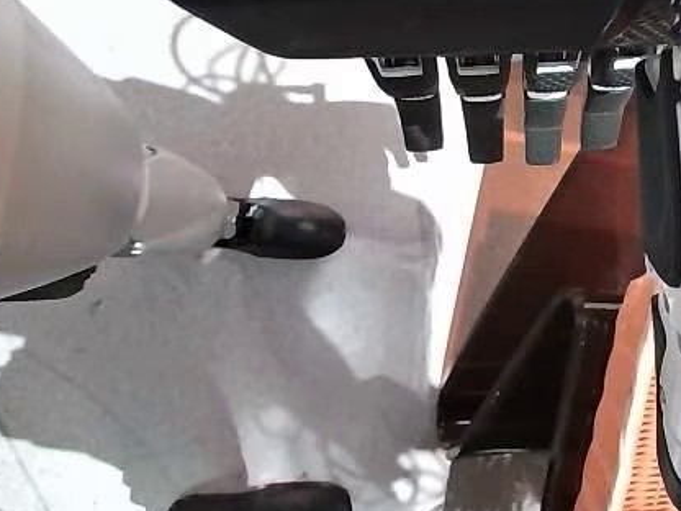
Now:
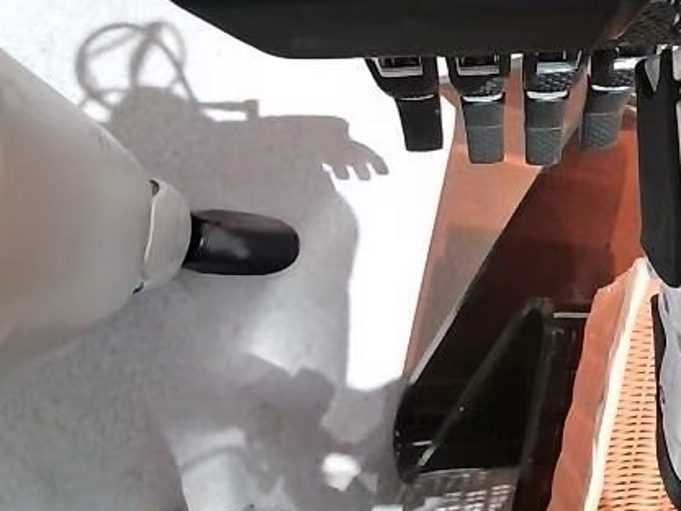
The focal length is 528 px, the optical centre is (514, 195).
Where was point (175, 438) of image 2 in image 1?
[236, 408]
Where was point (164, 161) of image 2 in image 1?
[223, 150]
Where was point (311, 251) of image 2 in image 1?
[358, 236]
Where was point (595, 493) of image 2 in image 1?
[622, 484]
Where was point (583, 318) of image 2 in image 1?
[615, 309]
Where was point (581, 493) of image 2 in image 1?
[610, 483]
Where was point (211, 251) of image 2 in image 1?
[263, 235]
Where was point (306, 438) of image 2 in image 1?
[355, 414]
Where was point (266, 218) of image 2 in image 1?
[313, 205]
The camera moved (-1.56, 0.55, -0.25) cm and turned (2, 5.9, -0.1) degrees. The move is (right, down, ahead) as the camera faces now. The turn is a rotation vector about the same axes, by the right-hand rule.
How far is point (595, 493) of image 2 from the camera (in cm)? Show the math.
Match in image 1: (622, 484)
Lens distortion: small
Without the rotation = (622, 484) rotated by (-2, -5.9, 0.1) degrees = (567, 504)
Parallax in x = 567 - 595 = -28 px
Pixels from centre = 567 - 514 = 53 px
Depth = (focal length * move right - pixels from centre * move ahead) / parallax = (528 * (-1.56) - 53 * (-0.25)) / (-28) = (-823.68 - (-13.25)) / (-28) = -810.43 / (-28) = 28.9 cm
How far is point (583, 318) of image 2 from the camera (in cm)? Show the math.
Match in image 1: (615, 309)
Lens distortion: small
Without the rotation = (615, 309) rotated by (-2, -5.9, 0.1) degrees = (560, 327)
Parallax in x = 560 - 583 = -23 px
Pixels from centre = 560 - 514 = 46 px
Depth = (focal length * move right - pixels from centre * move ahead) / parallax = (528 * (-1.56) - 46 * (-0.25)) / (-23) = (-823.68 - (-11.5)) / (-23) = -812.18 / (-23) = 35.3 cm
